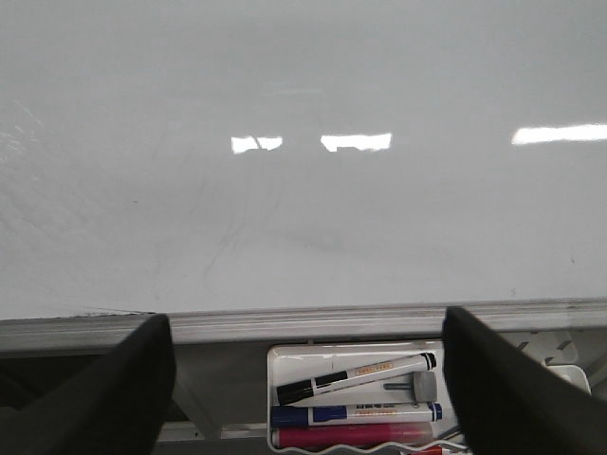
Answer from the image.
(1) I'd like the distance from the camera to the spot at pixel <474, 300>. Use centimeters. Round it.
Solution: The depth is 28 cm.
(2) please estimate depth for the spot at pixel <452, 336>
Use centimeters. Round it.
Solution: The spot at pixel <452, 336> sits about 10 cm away.
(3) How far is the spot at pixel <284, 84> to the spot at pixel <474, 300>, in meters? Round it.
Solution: Just about 0.17 m.
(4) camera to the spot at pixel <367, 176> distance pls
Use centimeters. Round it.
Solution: Somewhere near 26 cm.
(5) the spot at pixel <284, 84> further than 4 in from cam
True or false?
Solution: True
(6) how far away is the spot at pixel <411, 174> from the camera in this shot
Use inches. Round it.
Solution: Looks like 10 in.
